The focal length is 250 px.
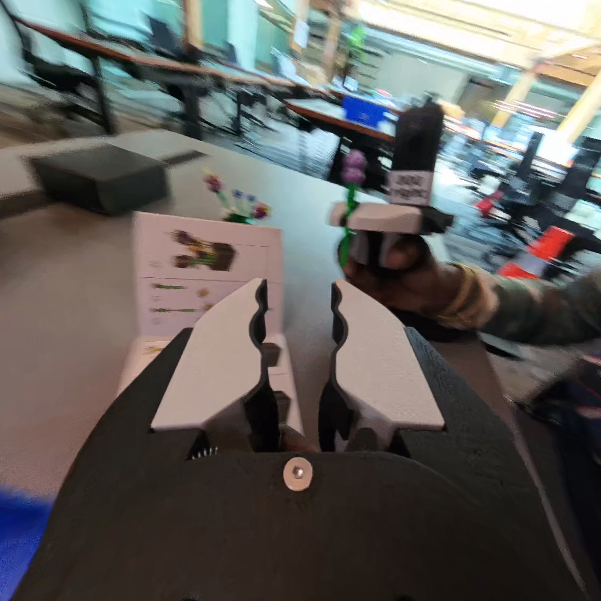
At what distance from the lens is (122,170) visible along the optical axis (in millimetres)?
329

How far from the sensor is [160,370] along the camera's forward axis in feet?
0.251

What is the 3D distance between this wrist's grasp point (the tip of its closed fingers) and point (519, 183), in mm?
3350

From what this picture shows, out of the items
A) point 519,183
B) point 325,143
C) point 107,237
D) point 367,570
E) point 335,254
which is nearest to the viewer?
point 367,570

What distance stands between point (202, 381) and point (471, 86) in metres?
7.254

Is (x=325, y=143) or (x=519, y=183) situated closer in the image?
(x=519, y=183)

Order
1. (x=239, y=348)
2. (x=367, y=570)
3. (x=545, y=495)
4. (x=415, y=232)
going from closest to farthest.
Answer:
(x=367, y=570), (x=239, y=348), (x=415, y=232), (x=545, y=495)

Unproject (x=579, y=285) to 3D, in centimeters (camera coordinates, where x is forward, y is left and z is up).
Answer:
(29.6, -32.7, 1.7)

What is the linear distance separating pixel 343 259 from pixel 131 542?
18.4cm

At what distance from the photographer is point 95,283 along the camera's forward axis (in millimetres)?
242

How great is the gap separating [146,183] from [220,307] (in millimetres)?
362

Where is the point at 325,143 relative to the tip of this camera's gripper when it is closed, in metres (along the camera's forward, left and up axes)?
(3.680, -0.383, 2.371)

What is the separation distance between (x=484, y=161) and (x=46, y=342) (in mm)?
5011

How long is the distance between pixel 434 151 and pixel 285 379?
0.235 meters

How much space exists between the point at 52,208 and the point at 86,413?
0.300 meters

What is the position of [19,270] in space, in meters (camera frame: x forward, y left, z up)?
(0.233, 0.259, 0.027)

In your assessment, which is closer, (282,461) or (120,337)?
(282,461)

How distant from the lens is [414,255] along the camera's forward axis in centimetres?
18.8

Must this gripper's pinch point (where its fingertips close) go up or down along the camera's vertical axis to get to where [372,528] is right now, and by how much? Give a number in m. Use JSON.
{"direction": "down", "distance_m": 0.048}

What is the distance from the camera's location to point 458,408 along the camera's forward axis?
0.213ft

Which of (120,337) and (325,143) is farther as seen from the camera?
(325,143)

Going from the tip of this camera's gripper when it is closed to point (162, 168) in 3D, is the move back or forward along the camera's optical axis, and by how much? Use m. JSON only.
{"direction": "forward", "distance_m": 0.237}

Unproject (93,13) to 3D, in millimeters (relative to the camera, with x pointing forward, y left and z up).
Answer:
(3599, 2951, 4100)

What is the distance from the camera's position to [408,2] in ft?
15.263

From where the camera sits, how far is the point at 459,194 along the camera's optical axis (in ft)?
13.038

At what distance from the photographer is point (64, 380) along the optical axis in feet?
0.566

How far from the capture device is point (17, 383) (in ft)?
0.541
